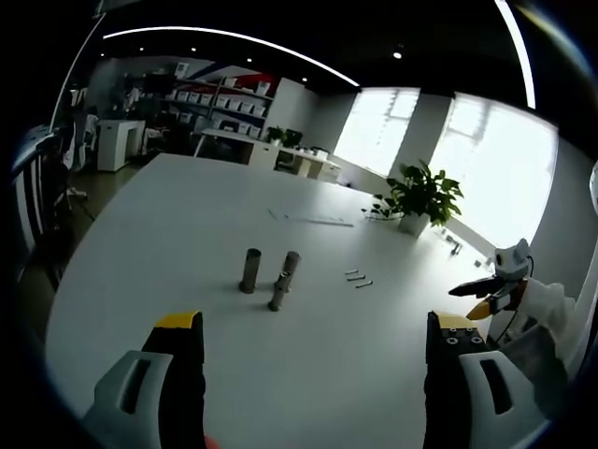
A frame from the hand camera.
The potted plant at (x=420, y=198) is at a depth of 81.7 cm.
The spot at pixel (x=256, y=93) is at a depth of 411.9 cm.
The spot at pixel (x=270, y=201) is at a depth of 61.4 cm.
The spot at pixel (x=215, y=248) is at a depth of 31.8 cm.
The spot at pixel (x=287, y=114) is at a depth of 483.4 cm.
